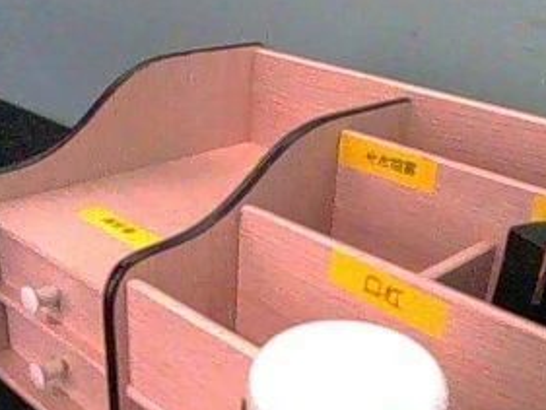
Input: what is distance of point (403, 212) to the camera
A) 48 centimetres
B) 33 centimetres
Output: B
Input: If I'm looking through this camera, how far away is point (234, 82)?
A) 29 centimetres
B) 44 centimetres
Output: B
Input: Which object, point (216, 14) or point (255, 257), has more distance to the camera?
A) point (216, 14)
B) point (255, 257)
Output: A
